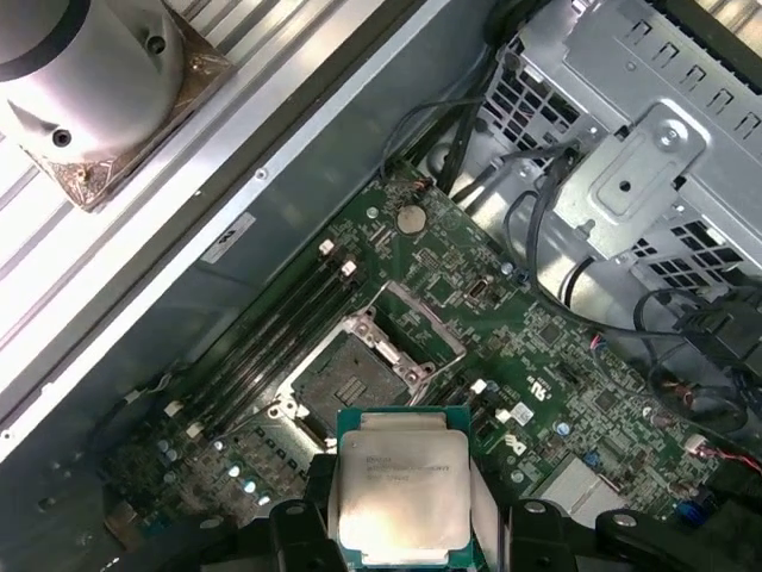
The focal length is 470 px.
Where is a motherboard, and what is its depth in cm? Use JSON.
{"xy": [403, 309], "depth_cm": 32.6}
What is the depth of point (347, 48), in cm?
18.4
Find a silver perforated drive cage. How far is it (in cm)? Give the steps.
Location: (662, 197)
Opposite edges: (577, 229), (713, 59)
Size in pixels = sqrt((713 - 577)^2 + (229 - 59)^2) = 218 px
Real size: about 11.8 cm
Distance = focal length * real size / size in pixels = 470 * 11.8 / 218 = 25.4 cm
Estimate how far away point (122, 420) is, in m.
0.295
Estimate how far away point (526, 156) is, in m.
0.329
